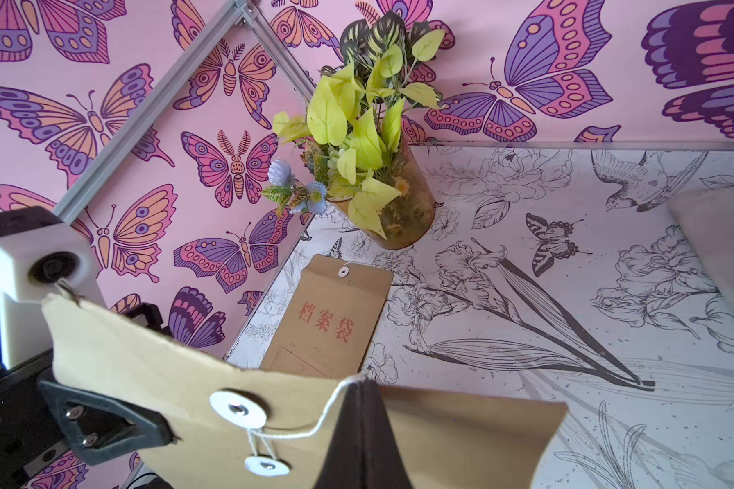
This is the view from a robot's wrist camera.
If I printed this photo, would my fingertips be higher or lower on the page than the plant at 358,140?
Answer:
In the photo, the fingertips appear lower than the plant at 358,140.
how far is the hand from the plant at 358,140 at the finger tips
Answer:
The plant at 358,140 is 370mm away.
